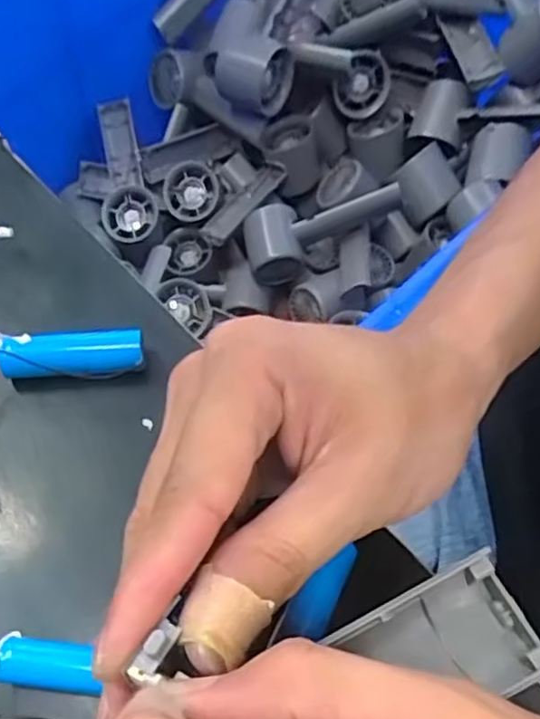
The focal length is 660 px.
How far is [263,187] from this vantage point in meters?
0.751

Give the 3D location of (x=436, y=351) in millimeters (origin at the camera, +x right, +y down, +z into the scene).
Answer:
(47, 1, 202)

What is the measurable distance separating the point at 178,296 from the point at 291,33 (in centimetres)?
28.0

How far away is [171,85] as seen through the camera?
773 mm

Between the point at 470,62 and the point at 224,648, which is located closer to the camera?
the point at 224,648

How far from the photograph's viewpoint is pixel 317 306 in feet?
2.339

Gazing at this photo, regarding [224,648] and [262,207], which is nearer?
[224,648]

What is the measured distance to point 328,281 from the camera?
2.367 feet

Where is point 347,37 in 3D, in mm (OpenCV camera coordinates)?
(68, -291, 750)

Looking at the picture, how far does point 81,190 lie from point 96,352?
0.568 metres

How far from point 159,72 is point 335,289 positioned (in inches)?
11.40

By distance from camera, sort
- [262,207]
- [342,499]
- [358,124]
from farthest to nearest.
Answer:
[358,124] → [262,207] → [342,499]

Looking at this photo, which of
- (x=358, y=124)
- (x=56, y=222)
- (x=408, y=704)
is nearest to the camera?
(x=408, y=704)

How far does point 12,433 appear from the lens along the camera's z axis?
23.8 cm

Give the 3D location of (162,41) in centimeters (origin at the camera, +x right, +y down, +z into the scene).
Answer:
(-11.5, -30.3, 76.6)

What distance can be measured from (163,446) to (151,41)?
0.682 metres

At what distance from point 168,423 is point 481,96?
657 mm

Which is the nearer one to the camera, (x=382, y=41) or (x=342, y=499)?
(x=342, y=499)

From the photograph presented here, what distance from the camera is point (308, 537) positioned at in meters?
0.153

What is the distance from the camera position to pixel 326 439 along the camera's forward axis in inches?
6.67

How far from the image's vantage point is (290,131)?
769 mm

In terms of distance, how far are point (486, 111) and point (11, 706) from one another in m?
0.703

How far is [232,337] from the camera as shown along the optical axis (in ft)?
0.545
